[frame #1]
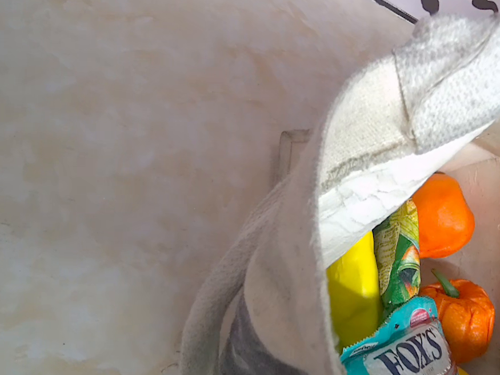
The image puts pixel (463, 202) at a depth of 305 millimeters.
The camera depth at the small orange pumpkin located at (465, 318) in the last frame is 286 millimeters.
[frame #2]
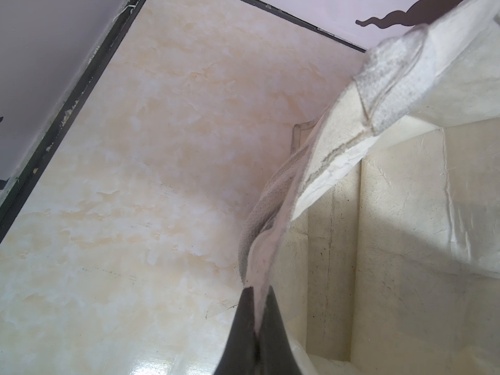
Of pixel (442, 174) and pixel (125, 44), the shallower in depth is pixel (442, 174).
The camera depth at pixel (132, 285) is 278 millimeters.
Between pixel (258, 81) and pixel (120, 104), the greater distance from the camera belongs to pixel (258, 81).
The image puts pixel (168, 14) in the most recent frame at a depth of 395 millimeters.
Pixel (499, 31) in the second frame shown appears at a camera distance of 102 millimeters.
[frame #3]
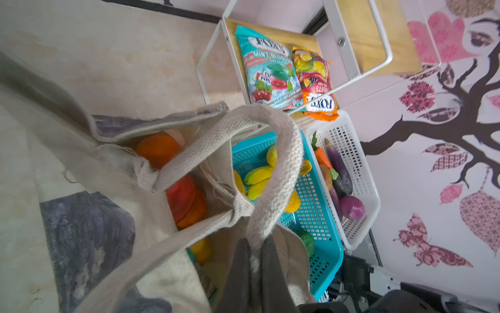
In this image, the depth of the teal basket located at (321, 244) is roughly 491 millimeters.
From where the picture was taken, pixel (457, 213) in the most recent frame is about 523 millimeters away.
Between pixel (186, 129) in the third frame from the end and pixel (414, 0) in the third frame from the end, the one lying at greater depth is pixel (414, 0) in the third frame from the end.
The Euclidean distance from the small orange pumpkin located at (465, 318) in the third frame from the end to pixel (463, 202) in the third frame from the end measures 92 millimeters.
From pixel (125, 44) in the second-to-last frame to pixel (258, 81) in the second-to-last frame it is 236 millimeters.
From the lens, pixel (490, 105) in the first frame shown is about 121 millimeters away.
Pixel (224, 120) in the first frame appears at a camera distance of 388 millimeters.
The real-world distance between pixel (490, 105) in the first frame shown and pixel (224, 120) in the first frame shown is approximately 289 millimeters.
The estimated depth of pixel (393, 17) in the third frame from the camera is 297 millimeters.
